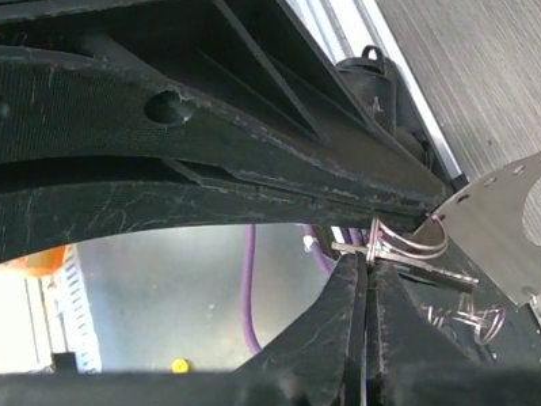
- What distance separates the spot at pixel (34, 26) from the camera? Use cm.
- 11.2 cm
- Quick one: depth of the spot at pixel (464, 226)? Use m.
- 0.168 m
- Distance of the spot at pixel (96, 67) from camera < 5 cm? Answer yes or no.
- no
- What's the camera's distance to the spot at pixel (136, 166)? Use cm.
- 13.5 cm
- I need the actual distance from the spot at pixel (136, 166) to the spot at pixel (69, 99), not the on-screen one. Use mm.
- 27 mm
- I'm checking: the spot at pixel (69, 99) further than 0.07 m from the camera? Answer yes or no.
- yes
